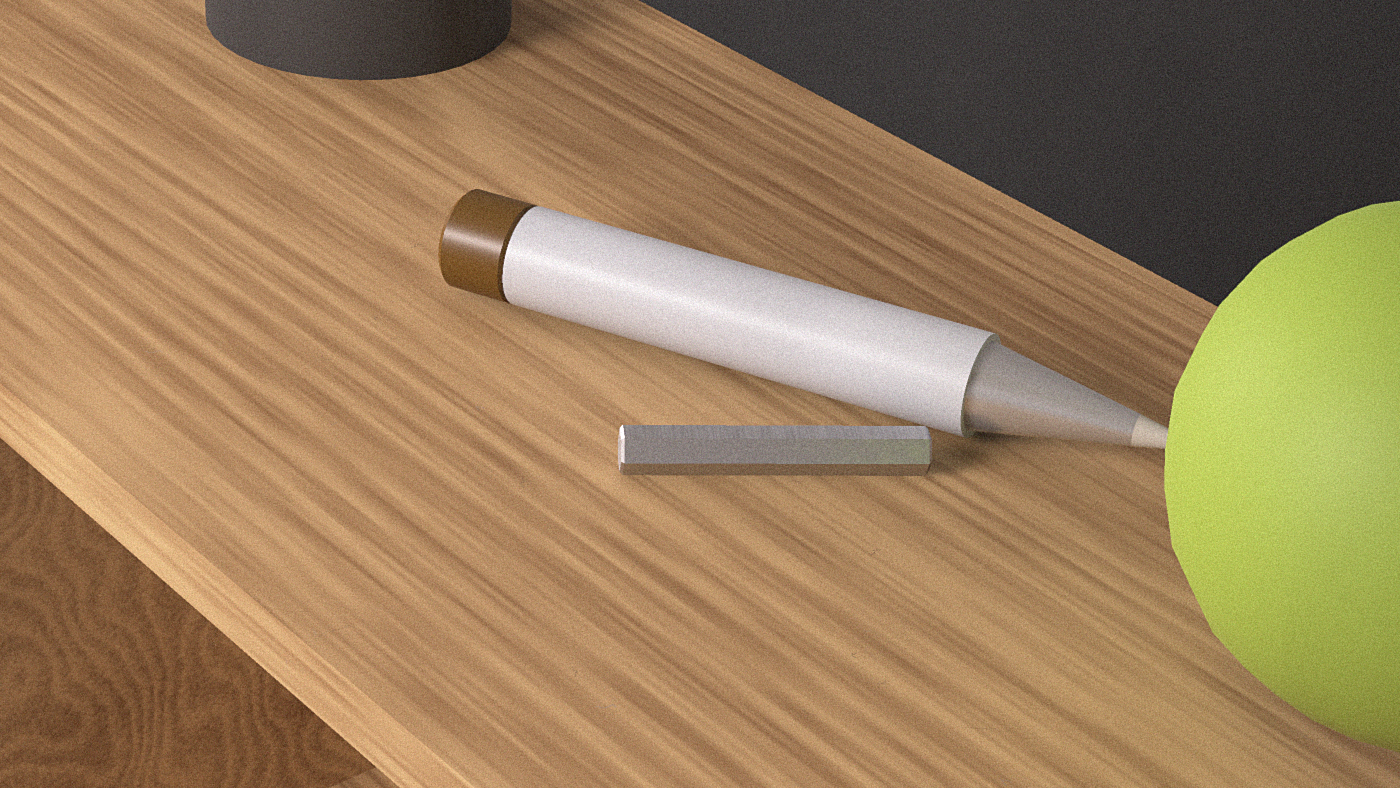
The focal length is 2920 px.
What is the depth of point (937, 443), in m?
0.449
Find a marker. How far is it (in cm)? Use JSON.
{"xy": [771, 325], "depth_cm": 45.1}
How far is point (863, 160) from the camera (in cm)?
53.4
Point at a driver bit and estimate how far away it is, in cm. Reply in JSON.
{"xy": [774, 450], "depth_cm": 43.4}
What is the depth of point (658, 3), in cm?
111.4
